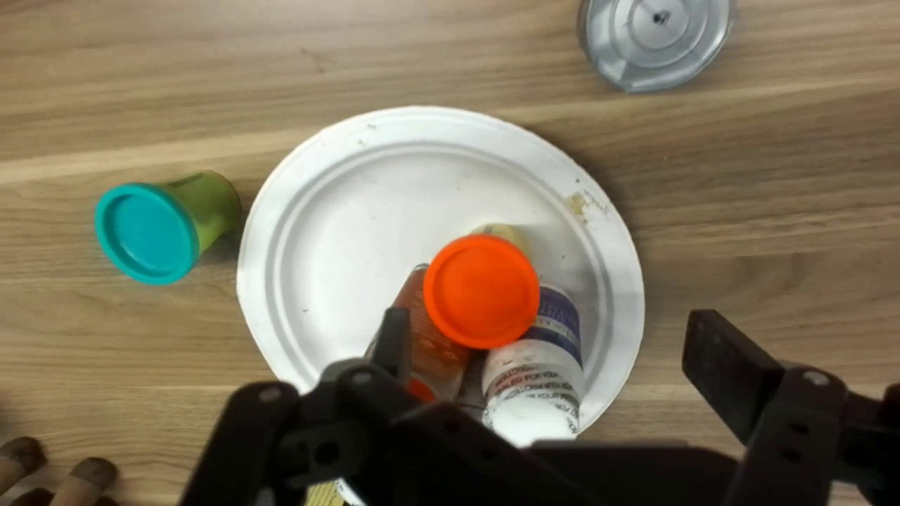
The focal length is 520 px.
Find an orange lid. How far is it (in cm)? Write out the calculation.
Position in the image: (481, 292)
Opposite edges: (425, 307), (537, 277)
Size in pixels = sqrt((537 - 425)**2 + (307 - 277)**2) = 116 px
Real size ~ 5.1 cm
Distance from the camera = focal length * real size / size in pixels = 520 * 5.1 / 116 = 22.9 cm
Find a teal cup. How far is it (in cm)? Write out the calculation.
Position in the image: (148, 234)
Opposite edges: (162, 183), (178, 280)
Size in pixels = sqrt((178 - 162)**2 + (280 - 183)**2) = 98 px
Real size ~ 4.7 cm
Distance from the camera = focal length * real size / size in pixels = 520 * 4.7 / 98 = 24.9 cm
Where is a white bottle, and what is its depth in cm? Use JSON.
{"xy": [534, 387], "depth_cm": 20.4}
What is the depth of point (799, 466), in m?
0.082
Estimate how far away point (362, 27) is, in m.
0.242
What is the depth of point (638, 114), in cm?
23.5
